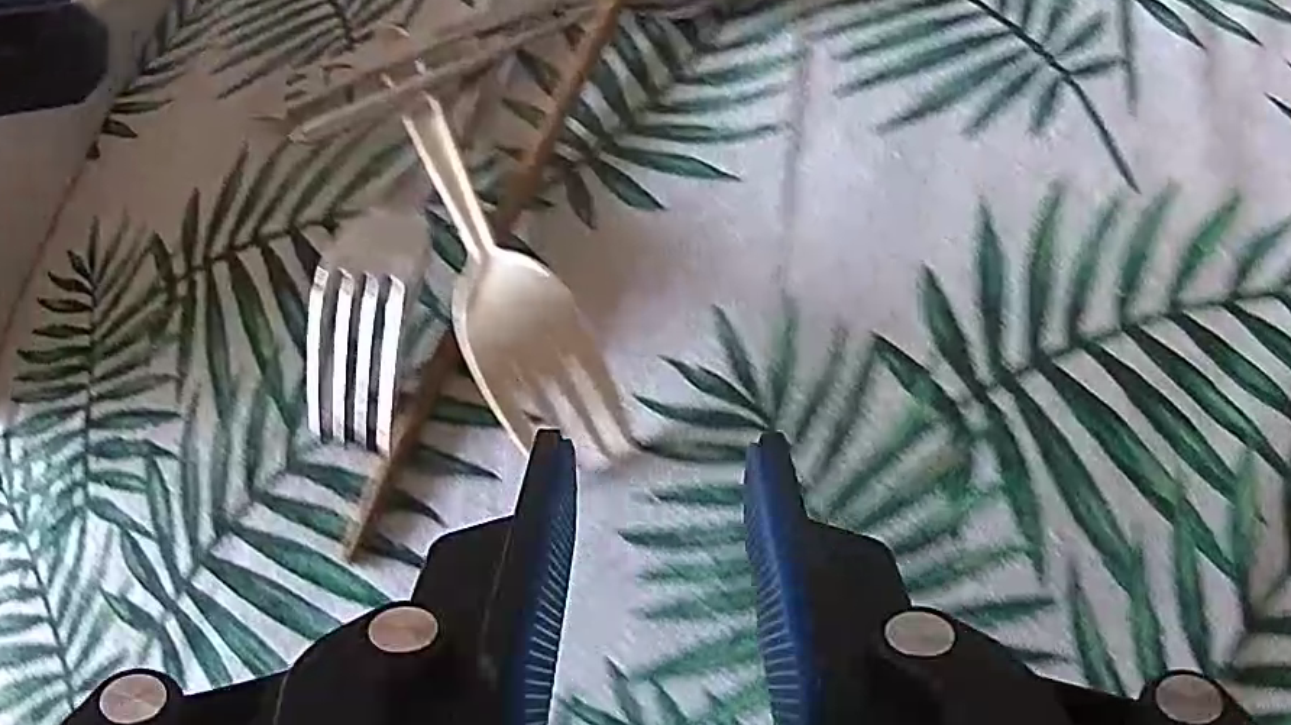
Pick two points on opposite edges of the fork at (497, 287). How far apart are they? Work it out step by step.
True size ~ 2.1 cm
Edges: (451, 311), (543, 265)
Size in pixels = sqrt((543 - 451)**2 + (311 - 265)**2) = 103 px
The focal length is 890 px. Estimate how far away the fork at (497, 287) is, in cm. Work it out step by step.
Depth = focal length * true size / size in pixels = 890 * 2.1 / 103 = 18.1 cm
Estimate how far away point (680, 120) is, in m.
0.218
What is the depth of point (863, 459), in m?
0.166
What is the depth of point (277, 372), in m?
0.205
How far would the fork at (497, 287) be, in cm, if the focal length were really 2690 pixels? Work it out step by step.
Depth = focal length * true size / size in pixels = 2690 * 2.1 / 103 = 54.8 cm
